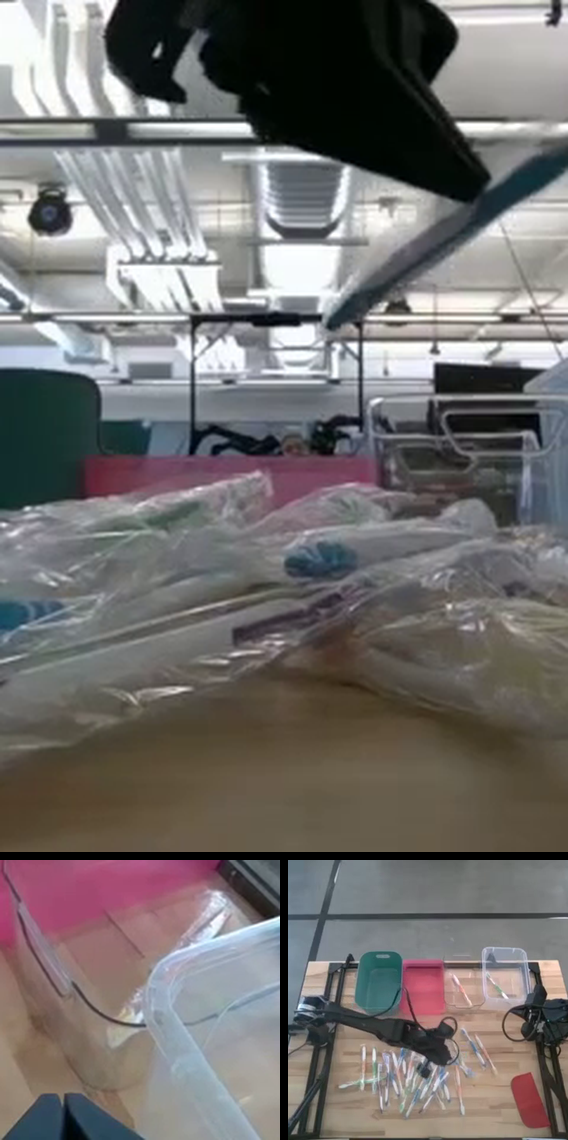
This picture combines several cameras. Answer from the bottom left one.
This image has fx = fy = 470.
Input: is the camera less than 32 cm away from the point at (x=175, y=946)
(yes/no)
Output: No.
Input: So how far away from us is the point at (x=73, y=1021) in this picture?
Output: 37.5 cm.
Input: Guess how far the point at (x=277, y=891) is from the lens.
Output: 47.8 cm.
Input: As seen in the photo, which lies farther from the camera: the point at (x=235, y=1091) or the point at (x=204, y=999)?
Output: The point at (x=235, y=1091).
Input: How far are the point at (x=73, y=1021) and the point at (x=173, y=999) from each other?
Output: 16.0 cm.
Input: Going by depth from the camera, is the point at (x=173, y=999) the nearer one relative to the point at (x=13, y=1098)? (yes/no)
Output: Yes.
Input: Distance of the point at (x=235, y=1091) relative to the point at (x=277, y=891)?
Output: 20.3 cm.
